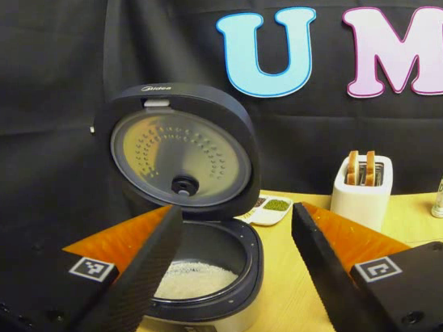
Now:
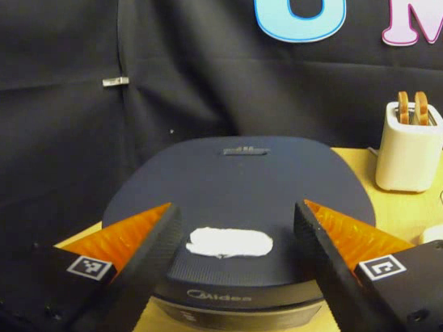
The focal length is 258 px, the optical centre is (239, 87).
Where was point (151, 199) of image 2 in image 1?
hidden
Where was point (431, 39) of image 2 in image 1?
[397, 89]
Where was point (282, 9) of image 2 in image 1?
[251, 65]
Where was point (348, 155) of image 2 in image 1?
[311, 202]
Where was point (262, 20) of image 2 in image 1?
[232, 76]
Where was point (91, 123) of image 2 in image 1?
[81, 164]
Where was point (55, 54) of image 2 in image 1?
[46, 103]
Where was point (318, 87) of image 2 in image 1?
[284, 139]
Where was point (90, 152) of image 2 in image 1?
[80, 190]
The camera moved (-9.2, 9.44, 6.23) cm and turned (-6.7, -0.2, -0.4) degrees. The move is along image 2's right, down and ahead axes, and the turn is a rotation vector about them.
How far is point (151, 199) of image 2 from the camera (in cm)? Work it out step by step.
In image 1: hidden, so can't triangulate
Depth ~ 19.0 cm
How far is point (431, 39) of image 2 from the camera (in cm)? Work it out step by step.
In image 1: (397, 89)
Lens distortion: too large to triangulate
Depth ~ 60.9 cm
